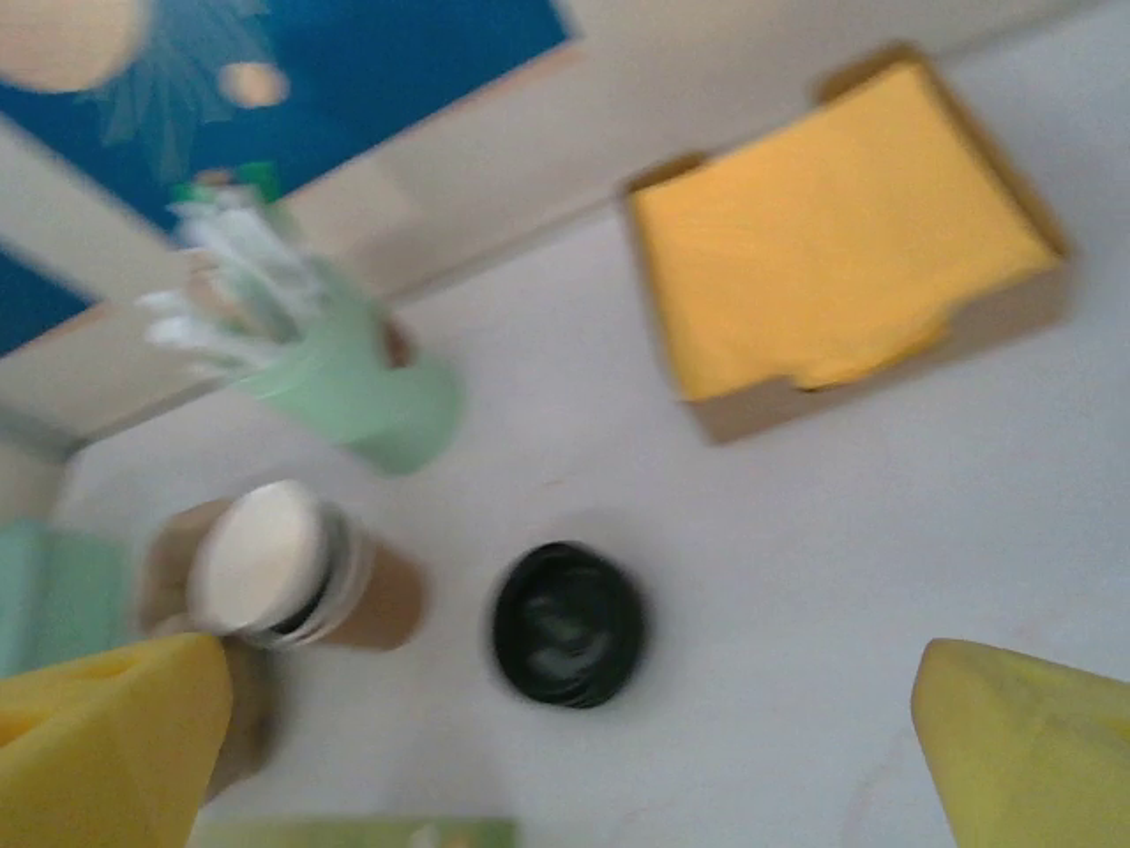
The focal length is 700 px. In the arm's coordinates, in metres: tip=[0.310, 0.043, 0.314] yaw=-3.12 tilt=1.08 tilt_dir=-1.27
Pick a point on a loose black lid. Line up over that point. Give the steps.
Loose black lid: at (569, 622)
Going straight down, the gripper lands at: (860, 797)
Error right in the picture ≈ -0.135 m
Error up in the picture ≈ 0.090 m
Picture right, in the arm's axes = (cos(yaw), sin(yaw)) = (cos(-3.12), sin(-3.12)) = (-1.000, -0.022)
Picture up, in the arm's axes = (-sin(yaw), cos(yaw)) = (0.022, -1.000)
Move = error right · picture right + error up · picture up = -0.135 · (-1.000, -0.022) + 0.090 · (0.022, -1.000) = (0.137, -0.087) m
New position = tip + move = (0.310, 0.043) + (0.137, -0.087) = (0.447, -0.044) m
Length of the move = √(0.137² + (-0.087)²) = 0.162 m
Lined up before moving (within 0.02 m)? 0.162 ≥ 0.02, so no
